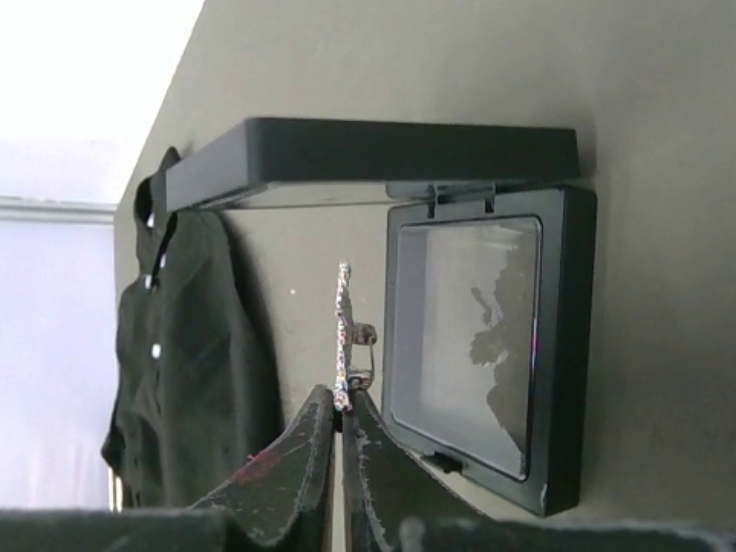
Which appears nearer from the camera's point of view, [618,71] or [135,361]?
[618,71]

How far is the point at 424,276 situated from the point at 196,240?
27.5 centimetres

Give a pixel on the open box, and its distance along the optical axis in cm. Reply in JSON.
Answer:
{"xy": [479, 340], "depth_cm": 14.6}

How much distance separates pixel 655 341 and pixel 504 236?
4.0 centimetres

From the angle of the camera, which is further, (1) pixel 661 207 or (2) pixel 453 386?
(2) pixel 453 386

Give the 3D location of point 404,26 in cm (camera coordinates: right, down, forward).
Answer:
(1.2, -7.8, 19.3)

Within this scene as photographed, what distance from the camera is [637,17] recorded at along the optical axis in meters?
0.118

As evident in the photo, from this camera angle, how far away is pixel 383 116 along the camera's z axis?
20.4cm

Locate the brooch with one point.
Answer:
[343,321]

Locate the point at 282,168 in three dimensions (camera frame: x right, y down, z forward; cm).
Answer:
(-1.3, -1.6, 9.2)

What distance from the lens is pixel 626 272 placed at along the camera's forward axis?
0.118 m

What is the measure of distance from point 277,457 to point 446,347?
7.4 cm

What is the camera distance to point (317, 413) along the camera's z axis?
0.385 feet

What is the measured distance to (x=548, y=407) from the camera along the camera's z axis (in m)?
0.122

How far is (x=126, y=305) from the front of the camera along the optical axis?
1.976 ft

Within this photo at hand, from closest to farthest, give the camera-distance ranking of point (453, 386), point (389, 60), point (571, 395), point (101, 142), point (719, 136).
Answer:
1. point (719, 136)
2. point (571, 395)
3. point (453, 386)
4. point (389, 60)
5. point (101, 142)

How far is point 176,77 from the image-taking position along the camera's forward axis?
0.528 meters

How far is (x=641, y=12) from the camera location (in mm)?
117

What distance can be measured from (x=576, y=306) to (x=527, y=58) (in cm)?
6.1
